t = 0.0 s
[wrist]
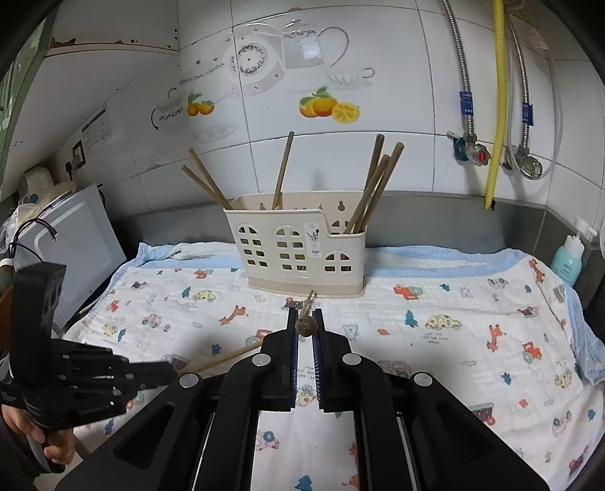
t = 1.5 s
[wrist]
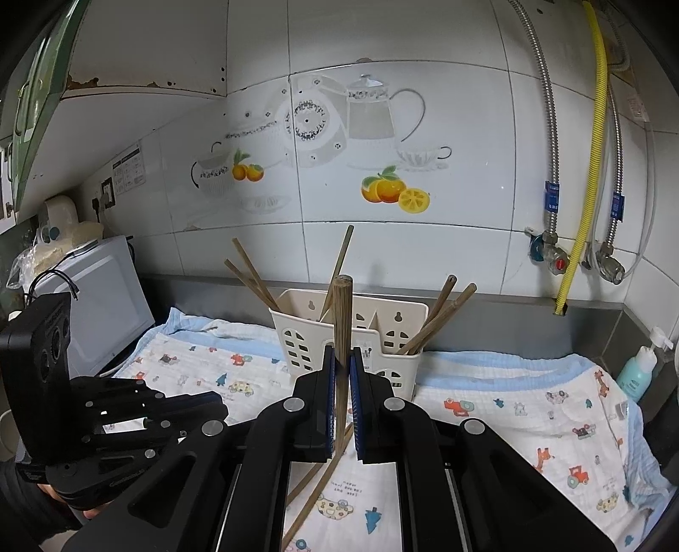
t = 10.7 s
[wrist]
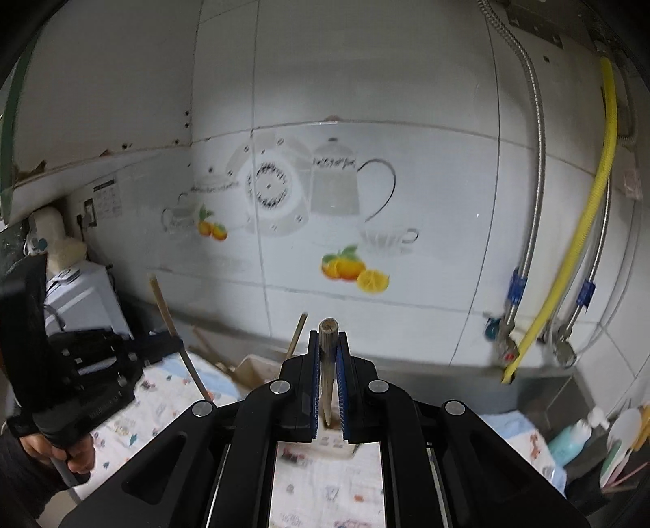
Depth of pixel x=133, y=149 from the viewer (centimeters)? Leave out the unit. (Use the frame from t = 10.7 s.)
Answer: 22.9
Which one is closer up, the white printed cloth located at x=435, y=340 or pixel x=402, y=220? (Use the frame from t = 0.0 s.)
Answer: white printed cloth located at x=435, y=340
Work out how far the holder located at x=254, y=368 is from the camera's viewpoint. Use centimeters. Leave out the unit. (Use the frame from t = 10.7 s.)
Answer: 37.6
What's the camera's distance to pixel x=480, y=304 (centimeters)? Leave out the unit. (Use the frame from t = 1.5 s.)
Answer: 36.8
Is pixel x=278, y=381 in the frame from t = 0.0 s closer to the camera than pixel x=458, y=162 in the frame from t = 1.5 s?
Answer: Yes.
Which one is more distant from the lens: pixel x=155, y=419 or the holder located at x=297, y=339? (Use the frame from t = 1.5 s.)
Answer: holder located at x=297, y=339
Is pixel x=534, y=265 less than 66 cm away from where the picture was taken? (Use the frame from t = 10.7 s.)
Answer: Yes.
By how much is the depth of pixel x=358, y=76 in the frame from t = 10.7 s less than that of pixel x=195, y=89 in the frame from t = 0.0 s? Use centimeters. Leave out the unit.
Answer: 9.6
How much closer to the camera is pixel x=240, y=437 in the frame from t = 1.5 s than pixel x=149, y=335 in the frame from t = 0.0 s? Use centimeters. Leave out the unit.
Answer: 24.0
